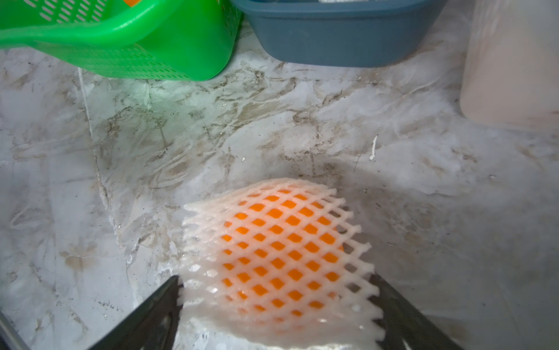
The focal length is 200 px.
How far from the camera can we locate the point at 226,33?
17.9 centimetres

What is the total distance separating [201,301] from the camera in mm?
85

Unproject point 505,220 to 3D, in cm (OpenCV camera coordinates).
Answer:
(14.6, 2.8, 12.4)

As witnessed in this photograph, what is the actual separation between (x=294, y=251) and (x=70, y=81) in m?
0.39

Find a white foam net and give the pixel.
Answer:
(278,248)

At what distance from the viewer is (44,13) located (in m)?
0.21

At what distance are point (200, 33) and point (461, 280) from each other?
0.806 feet

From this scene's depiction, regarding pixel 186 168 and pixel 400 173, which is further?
pixel 186 168

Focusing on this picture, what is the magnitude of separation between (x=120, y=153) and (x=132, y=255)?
0.11m

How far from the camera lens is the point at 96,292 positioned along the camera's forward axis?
0.20 metres

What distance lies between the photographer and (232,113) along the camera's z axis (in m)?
0.20

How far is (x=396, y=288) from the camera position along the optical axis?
134mm

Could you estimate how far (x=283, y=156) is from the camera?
0.17 m

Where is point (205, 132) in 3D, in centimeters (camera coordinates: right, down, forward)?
(-7.1, -4.0, 20.0)

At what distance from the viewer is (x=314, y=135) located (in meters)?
0.17

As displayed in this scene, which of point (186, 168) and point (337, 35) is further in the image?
point (186, 168)

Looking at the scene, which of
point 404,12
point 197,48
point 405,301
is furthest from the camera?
point 197,48

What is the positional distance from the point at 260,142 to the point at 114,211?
18.0cm
